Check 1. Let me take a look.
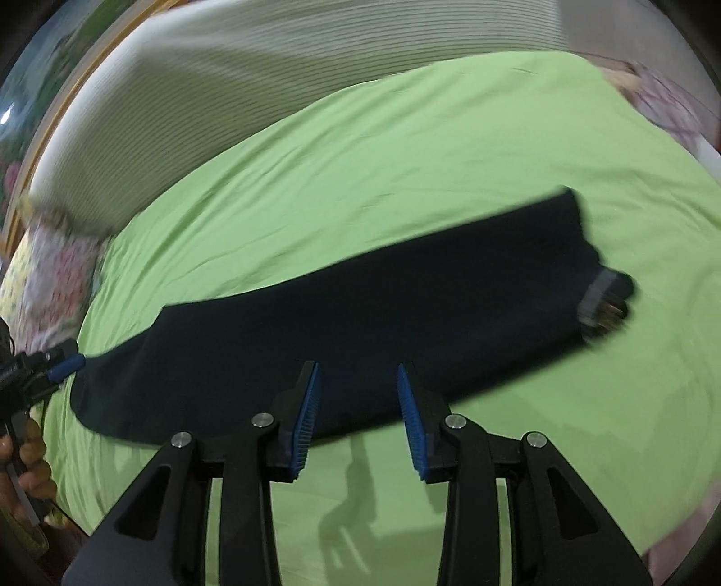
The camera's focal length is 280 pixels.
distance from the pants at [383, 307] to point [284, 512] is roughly 18 centimeters
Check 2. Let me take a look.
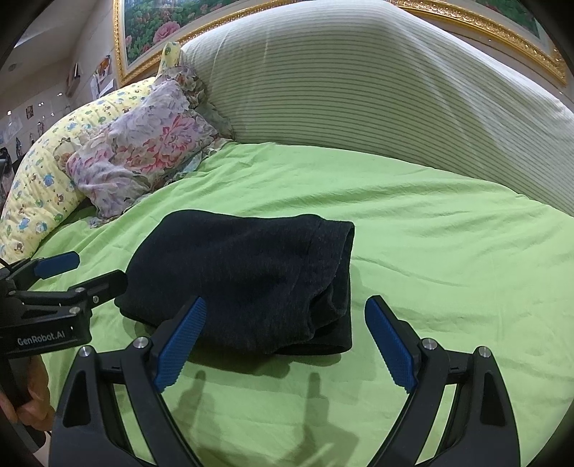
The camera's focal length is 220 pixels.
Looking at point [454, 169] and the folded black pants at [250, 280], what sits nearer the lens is the folded black pants at [250, 280].
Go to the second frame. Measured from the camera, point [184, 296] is 18 centimeters away.
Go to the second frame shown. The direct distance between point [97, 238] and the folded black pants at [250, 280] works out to 36 centimeters.
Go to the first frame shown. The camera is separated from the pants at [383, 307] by 20 centimeters.
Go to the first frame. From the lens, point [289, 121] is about 41 centimeters away.
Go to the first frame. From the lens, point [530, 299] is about 16 centimeters away.
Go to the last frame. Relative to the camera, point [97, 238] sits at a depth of 32 centimeters.
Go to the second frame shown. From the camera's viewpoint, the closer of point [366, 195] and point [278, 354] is point [278, 354].
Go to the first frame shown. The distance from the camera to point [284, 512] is 16 centimeters.
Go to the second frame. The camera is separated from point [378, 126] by 38 centimeters.
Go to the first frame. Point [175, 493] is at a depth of 5 centimeters.
